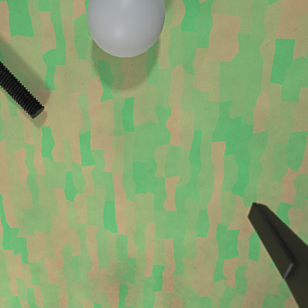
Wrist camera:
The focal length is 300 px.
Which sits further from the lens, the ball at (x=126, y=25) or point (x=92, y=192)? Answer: point (x=92, y=192)
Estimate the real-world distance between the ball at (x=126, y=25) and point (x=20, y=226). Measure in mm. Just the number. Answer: 238
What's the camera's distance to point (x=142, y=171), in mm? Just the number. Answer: 284
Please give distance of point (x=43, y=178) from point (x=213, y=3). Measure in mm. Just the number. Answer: 217
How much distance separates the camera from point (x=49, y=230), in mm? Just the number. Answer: 309
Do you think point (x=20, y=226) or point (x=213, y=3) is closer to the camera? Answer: point (x=213, y=3)
